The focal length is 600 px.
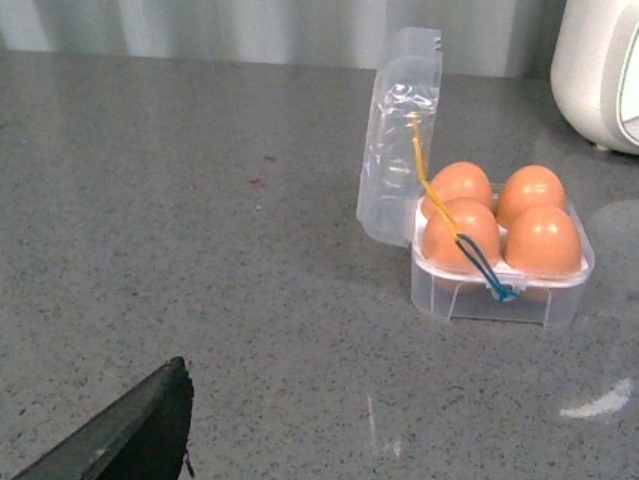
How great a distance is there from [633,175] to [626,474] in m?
0.330

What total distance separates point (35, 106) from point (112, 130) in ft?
0.378

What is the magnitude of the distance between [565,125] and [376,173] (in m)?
0.355

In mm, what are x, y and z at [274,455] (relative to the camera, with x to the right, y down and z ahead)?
(-19, 91, 252)

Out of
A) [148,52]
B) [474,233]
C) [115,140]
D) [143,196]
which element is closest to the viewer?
[474,233]

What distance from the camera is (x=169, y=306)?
1.117 ft

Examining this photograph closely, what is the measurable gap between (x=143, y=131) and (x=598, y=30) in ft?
1.344

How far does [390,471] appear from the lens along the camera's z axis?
0.242 m

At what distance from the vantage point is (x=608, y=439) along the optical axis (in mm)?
252

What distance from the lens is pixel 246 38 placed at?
0.762m

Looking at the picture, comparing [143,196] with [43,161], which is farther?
[43,161]

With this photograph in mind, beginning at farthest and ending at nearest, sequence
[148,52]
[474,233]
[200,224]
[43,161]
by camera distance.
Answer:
[148,52] > [43,161] > [200,224] > [474,233]

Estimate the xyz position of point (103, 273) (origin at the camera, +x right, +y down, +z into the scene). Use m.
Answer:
(-0.128, 0.020, 0.369)

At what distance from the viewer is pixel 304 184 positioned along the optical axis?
1.552 feet

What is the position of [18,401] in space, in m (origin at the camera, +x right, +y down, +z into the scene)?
(-0.136, 0.073, 0.281)

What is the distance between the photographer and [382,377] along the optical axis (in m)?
0.288

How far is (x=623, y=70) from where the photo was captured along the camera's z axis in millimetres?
459

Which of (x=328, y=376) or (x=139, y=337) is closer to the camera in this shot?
(x=328, y=376)

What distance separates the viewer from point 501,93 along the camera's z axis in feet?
2.272

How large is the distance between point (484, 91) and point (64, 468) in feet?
2.276

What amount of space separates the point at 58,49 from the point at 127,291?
56.9 centimetres

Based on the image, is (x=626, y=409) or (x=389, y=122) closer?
(x=626, y=409)

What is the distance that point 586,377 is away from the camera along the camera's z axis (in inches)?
11.23
